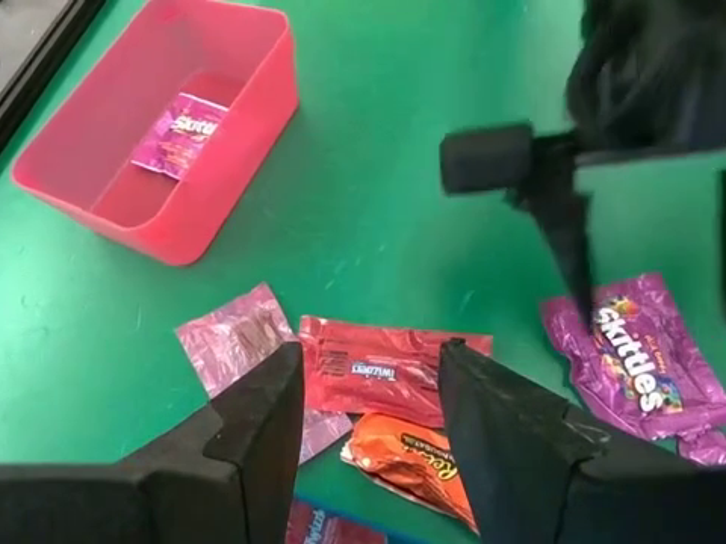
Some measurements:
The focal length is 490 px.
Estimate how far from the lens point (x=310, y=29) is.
Point (x=310, y=29) sits 416 millimetres from the camera.

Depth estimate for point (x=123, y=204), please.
Point (x=123, y=204) is at a depth of 358 millimetres.

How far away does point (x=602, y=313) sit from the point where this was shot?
Point (x=602, y=313) has a depth from the camera of 274 millimetres.

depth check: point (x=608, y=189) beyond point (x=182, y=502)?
yes

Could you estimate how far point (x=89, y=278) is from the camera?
The range from the camera to point (x=89, y=278) is 336 millimetres.

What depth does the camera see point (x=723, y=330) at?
In this image, the depth of point (x=723, y=330) is roughly 270 millimetres.

